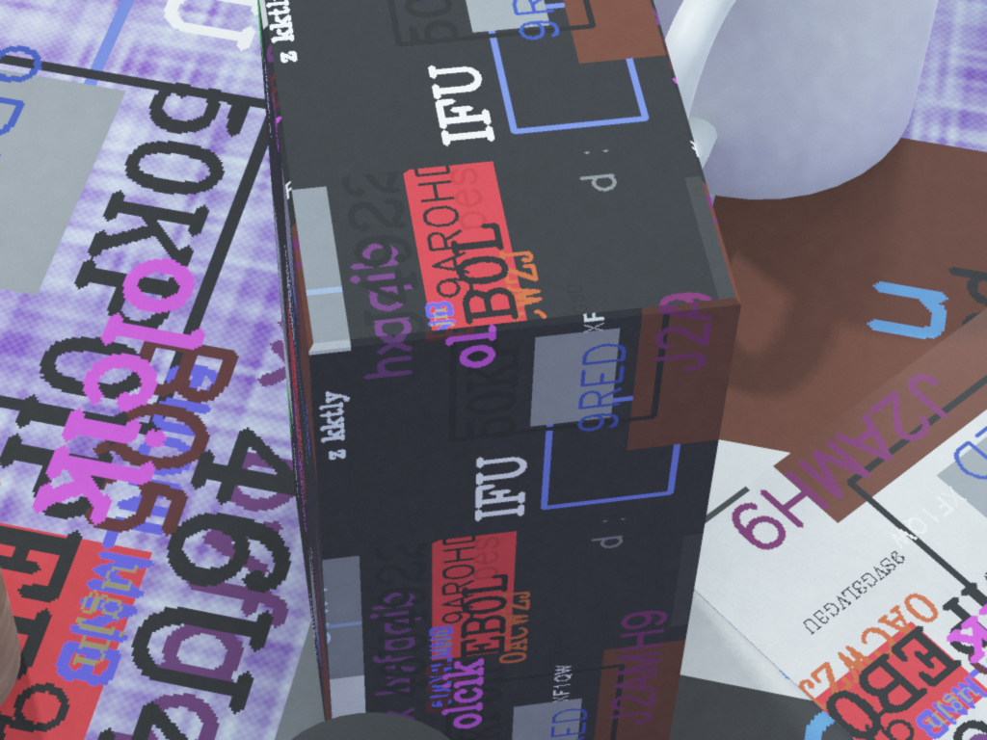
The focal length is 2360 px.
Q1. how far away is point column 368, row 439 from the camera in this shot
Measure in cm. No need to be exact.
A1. Approximately 36 centimeters.

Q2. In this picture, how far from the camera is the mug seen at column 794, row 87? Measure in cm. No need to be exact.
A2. Approximately 54 centimeters.

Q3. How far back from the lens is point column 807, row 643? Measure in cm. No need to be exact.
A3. Approximately 50 centimeters.

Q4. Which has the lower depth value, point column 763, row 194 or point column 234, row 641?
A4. Point column 234, row 641.

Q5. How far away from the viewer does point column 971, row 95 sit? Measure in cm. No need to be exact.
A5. Approximately 60 centimeters.

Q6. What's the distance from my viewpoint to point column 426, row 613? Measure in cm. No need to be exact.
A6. Approximately 41 centimeters.

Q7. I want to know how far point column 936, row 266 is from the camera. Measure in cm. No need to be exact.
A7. Approximately 56 centimeters.

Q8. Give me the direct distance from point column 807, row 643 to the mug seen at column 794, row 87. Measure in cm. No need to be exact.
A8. Approximately 13 centimeters.

